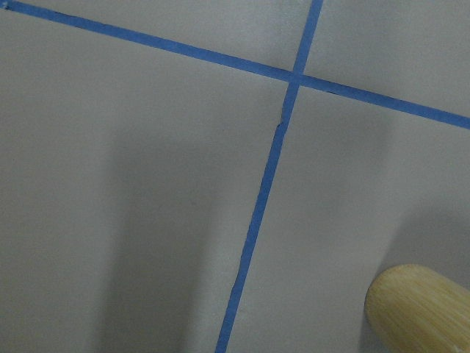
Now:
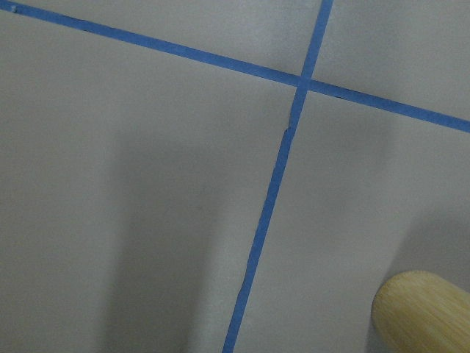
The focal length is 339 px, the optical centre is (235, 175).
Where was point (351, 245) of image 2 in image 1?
[344, 239]
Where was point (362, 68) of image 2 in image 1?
[354, 63]
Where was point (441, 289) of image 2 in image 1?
[433, 282]
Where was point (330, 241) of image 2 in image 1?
[323, 236]
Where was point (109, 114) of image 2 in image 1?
[101, 110]
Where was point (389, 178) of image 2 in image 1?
[381, 172]
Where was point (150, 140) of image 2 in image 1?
[142, 136]
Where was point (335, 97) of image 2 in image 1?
[328, 92]
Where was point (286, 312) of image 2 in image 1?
[279, 307]
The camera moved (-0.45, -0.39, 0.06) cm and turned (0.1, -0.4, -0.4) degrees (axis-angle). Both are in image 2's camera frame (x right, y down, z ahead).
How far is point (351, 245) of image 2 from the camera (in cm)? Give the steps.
Match in image 1: (344, 239)
Lens distortion: small
Corrected for the turn = (344, 239) rotated by (-0.1, 0.4, 0.4) degrees = (346, 241)
Disparity in x = 346 - 351 = -5 px, too small to triangulate
Depth by eye ~ 32.1 cm
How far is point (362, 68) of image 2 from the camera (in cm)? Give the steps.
Match in image 1: (354, 63)
Lens distortion: small
Corrected for the turn = (354, 63) rotated by (-0.1, 0.4, 0.4) degrees = (357, 64)
Disparity in x = 357 - 362 = -5 px, too small to triangulate
Depth by eye ~ 31.5 cm
